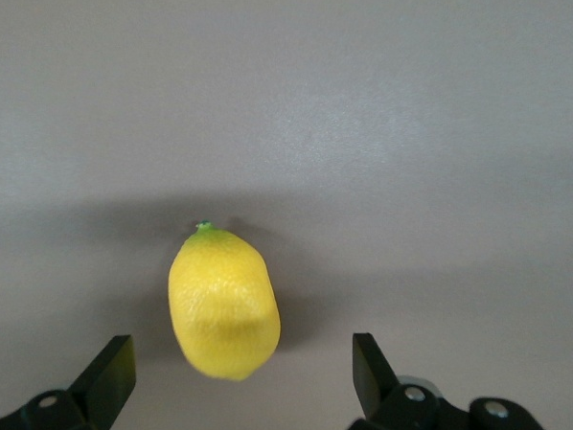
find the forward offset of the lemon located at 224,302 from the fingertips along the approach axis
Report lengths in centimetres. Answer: 3.0 cm.
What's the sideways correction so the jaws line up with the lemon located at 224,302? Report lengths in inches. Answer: Left by 0.5 in.
